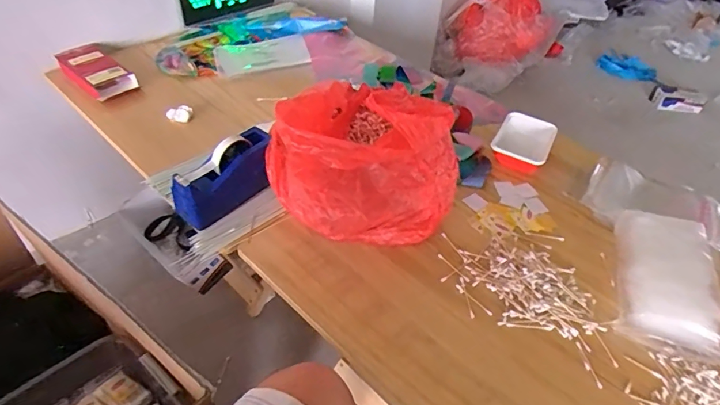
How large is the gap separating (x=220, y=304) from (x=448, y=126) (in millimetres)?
847

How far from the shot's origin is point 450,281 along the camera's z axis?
738mm

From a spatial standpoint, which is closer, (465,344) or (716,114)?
(465,344)

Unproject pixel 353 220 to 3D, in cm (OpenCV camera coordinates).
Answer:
(-1.0, 3.0, 73.7)

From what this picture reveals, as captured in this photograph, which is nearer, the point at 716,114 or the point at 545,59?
the point at 716,114

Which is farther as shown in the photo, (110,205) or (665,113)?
(665,113)

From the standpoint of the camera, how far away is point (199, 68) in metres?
1.16

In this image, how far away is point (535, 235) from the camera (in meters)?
0.82

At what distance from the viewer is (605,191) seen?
0.89 meters

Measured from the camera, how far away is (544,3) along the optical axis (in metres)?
2.04

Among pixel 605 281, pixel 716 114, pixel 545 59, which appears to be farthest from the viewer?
pixel 545 59

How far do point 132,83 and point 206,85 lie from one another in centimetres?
16.9

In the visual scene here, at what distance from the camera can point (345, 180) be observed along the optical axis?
70.4cm

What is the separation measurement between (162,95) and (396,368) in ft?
2.77

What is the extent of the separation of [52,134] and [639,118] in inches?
86.66

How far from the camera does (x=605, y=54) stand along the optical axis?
234.1cm

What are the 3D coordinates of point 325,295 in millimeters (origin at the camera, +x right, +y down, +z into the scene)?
(-55, 149, 714)

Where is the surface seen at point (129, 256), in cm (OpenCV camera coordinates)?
(-68.2, 16.1, 131.3)

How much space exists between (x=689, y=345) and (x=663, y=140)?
4.736ft

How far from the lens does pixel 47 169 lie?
4.015 ft

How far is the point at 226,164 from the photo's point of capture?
0.79 m

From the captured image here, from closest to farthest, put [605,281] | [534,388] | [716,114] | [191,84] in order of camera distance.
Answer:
1. [534,388]
2. [605,281]
3. [191,84]
4. [716,114]
